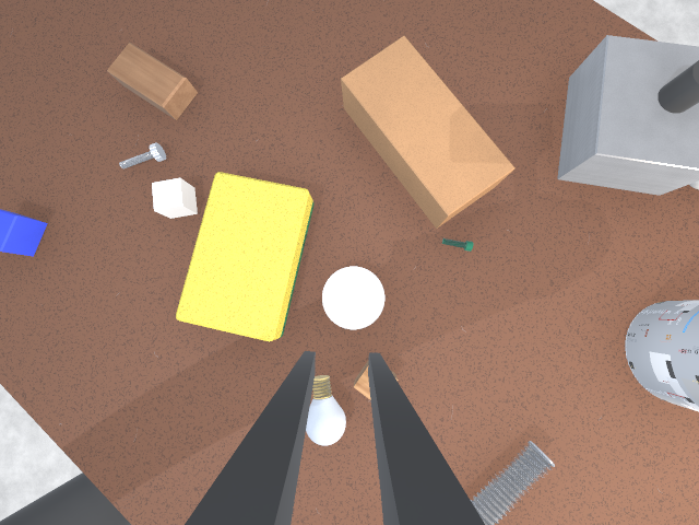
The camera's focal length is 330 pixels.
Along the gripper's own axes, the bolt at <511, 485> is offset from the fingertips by 11.1 centimeters right, 11.5 centimeters down and 4.7 centimeters forward.
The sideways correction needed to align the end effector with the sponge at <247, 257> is 7.0 centimeters left.
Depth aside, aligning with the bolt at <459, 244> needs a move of 9.0 centimeters right and 3.5 centimeters up.
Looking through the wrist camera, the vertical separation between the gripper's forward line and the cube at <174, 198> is 7.0 centimeters up.
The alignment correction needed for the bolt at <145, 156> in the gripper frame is 16.6 centimeters left and 10.4 centimeters up.
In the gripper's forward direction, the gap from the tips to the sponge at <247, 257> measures 10.1 centimeters.
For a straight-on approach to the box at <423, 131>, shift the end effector 5.7 centimeters right and 11.7 centimeters up.
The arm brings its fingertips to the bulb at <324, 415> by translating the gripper 1.3 centimeters left, 7.4 centimeters down and 6.4 centimeters forward.
